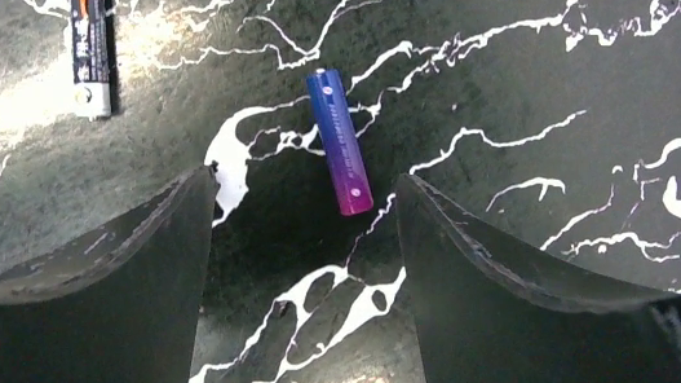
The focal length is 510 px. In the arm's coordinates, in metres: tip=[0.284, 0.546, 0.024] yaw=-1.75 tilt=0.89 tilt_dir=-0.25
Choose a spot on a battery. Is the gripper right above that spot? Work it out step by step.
Battery: at (328, 97)
Where the gripper would land: (298, 186)
Gap right in the picture ≈ 0.009 m
Gap up in the picture ≈ 0.027 m
Picture right, in the arm's axes = (cos(yaw), sin(yaw)) = (cos(-1.75), sin(-1.75)) = (-0.178, -0.984)
Picture up, in the arm's axes = (-sin(yaw), cos(yaw)) = (0.984, -0.178)
Move = gap right × picture right + gap up × picture up = 0.009 × (-0.178, -0.984) + 0.027 × (0.984, -0.178) = (0.025, -0.014) m
Goal = tip + move = (0.284, 0.546) + (0.025, -0.014) = (0.309, 0.532) m
Distance to move = √(0.025² + (-0.014)²) = 0.029 m
Lined up (within 0.02 m)? 0.029 ≥ 0.02, so no
